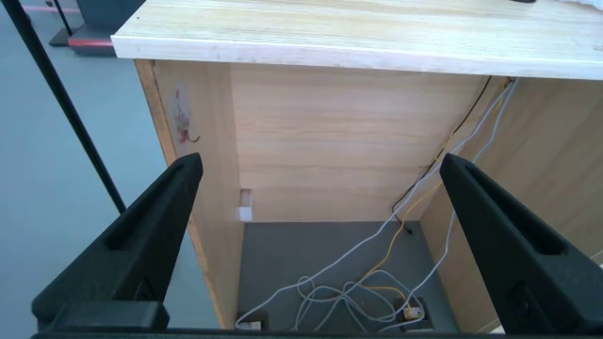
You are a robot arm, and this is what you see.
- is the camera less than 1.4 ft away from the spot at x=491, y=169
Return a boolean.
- False
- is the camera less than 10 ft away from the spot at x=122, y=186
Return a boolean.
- True
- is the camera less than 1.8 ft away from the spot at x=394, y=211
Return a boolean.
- False
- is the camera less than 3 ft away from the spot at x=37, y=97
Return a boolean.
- False
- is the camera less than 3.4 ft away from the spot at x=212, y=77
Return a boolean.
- True
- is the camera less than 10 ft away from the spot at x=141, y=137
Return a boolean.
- True
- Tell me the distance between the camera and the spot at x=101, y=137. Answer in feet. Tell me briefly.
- About 5.3 ft from the camera.
